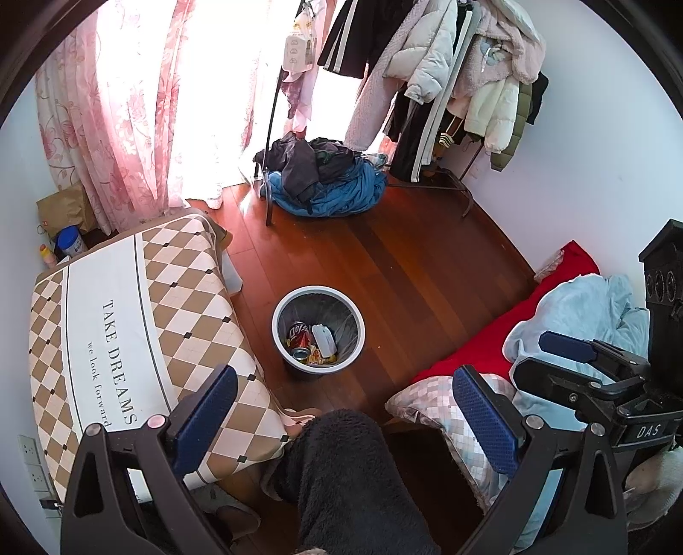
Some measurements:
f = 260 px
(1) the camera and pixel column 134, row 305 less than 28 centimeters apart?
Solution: No.
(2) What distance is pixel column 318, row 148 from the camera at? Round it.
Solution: 111 centimeters.
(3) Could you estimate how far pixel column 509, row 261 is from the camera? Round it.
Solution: 158 centimeters.
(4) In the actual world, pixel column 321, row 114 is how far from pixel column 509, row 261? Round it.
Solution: 154 centimeters.
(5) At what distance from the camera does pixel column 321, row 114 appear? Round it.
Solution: 115 centimeters.
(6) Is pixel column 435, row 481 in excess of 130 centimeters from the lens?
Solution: No.
